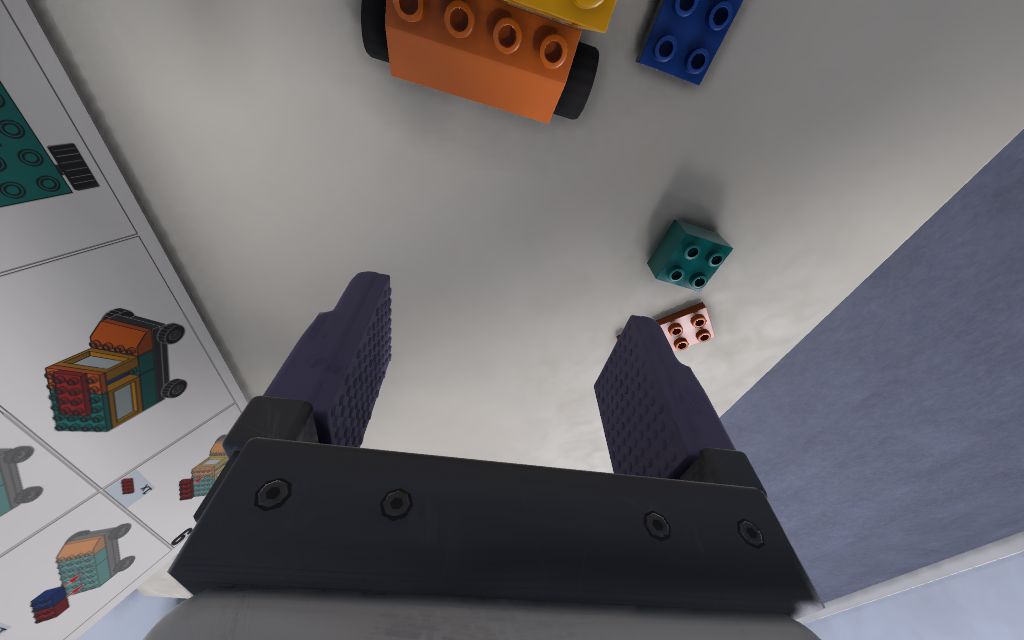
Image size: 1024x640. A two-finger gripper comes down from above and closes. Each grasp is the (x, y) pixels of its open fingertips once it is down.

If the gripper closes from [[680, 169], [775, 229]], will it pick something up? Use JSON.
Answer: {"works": false, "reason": "misses"}

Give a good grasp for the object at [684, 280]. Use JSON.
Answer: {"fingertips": [[636, 224], [725, 276]]}

